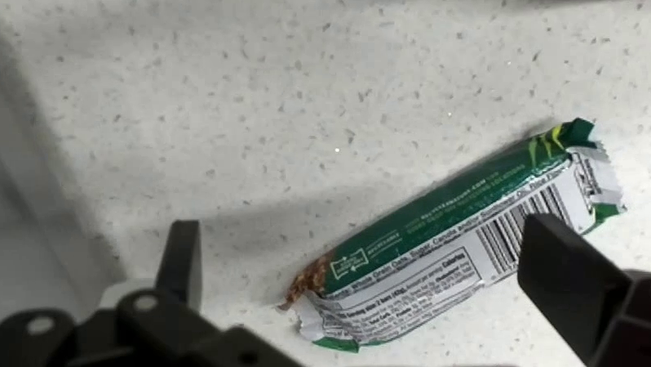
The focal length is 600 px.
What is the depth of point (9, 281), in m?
0.229
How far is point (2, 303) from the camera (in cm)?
23.4
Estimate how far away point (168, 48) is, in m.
0.196
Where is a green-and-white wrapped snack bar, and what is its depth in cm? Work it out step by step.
Position in the image: (431, 246)
Edges: (296, 330), (607, 155)
Apparent size = sqrt((607 - 296)^2 + (330 - 155)^2) = 357 px
Actual size ≈ 13.9 cm
Depth = focal length * actual size / apparent size = 600 * 13.9 / 357 = 23.4 cm
